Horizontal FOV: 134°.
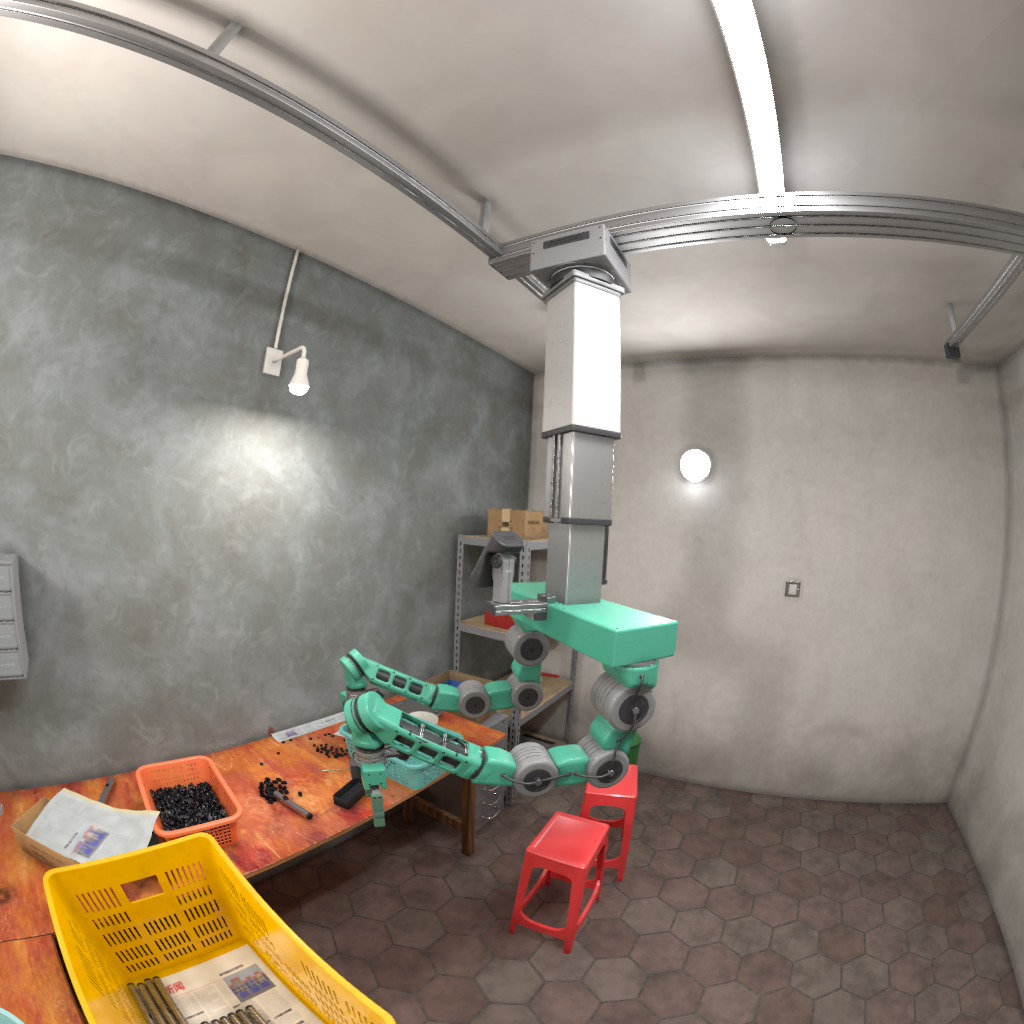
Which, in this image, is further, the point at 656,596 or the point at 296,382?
the point at 656,596

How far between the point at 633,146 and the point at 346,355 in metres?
1.314

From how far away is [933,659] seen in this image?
150.6 cm

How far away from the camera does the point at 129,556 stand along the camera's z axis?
0.953m

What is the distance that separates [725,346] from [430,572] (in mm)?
1988

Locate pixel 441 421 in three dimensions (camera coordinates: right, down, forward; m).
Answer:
(-0.356, -0.456, 2.159)

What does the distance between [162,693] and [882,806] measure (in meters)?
3.548

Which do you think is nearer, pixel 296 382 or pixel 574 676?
pixel 296 382

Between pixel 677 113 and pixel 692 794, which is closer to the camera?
pixel 677 113

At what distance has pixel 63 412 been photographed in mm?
740

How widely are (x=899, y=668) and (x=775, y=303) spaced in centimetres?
201.9

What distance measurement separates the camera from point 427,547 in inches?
83.25

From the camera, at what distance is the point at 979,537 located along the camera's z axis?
1.393 meters

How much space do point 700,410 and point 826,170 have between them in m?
1.666

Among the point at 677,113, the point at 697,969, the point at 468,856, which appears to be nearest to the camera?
the point at 677,113

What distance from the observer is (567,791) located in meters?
2.212

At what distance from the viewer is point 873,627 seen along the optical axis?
5.708ft

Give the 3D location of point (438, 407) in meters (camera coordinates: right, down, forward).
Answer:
(-0.368, -0.524, 2.134)

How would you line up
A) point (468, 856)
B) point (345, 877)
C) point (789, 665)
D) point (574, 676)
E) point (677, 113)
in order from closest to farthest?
point (677, 113) → point (345, 877) → point (468, 856) → point (789, 665) → point (574, 676)

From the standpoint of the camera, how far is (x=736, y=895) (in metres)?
1.210

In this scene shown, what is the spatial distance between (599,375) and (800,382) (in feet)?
5.668

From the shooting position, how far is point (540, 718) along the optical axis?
2805 mm

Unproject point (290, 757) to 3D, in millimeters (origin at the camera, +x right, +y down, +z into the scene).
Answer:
(-783, 867, 1243)
